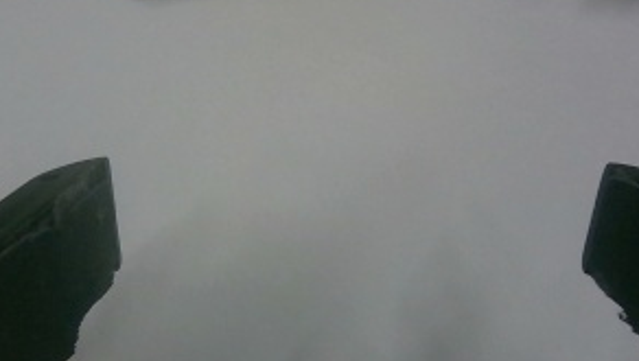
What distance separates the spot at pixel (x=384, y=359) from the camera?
Approx. 145 mm.
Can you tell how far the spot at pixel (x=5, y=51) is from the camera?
Approx. 215 mm.
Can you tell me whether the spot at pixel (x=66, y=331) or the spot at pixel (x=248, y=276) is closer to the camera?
The spot at pixel (x=66, y=331).
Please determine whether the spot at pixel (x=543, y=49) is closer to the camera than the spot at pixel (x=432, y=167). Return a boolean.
False
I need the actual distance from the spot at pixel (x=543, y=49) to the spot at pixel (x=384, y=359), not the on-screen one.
Approx. 187 mm.
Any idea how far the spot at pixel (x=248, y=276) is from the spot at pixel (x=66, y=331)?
Approx. 90 mm.
